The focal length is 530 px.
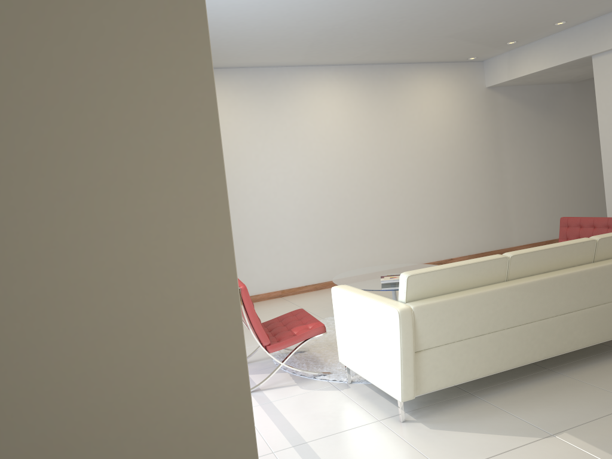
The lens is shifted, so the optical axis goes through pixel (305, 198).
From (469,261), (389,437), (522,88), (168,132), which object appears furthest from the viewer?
(522,88)

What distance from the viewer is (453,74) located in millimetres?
8421

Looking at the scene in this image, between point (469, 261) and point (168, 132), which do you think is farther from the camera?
point (469, 261)

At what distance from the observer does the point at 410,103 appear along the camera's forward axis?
8130 millimetres

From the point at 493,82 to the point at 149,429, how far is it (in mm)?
8415

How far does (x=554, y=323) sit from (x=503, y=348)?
0.44m

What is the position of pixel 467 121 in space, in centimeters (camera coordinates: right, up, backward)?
(260, 123, -851)

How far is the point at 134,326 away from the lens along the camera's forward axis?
1.10 meters

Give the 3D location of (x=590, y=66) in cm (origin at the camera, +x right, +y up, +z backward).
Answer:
(415, 192, -772)

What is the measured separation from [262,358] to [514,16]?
4.75m

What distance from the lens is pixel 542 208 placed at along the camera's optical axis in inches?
356

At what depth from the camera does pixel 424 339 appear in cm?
319

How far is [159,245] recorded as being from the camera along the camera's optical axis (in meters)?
1.12

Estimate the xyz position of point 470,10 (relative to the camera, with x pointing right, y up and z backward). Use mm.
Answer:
(1778, 2036, -5735)

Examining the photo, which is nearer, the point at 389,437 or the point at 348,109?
the point at 389,437

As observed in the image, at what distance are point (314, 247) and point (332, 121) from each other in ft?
6.02

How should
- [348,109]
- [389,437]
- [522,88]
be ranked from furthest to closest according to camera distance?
1. [522,88]
2. [348,109]
3. [389,437]

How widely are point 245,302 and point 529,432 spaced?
2.07m

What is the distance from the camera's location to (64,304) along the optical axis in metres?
1.06

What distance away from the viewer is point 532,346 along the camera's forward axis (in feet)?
11.6

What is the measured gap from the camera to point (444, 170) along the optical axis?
834 centimetres

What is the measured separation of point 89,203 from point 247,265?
617 centimetres
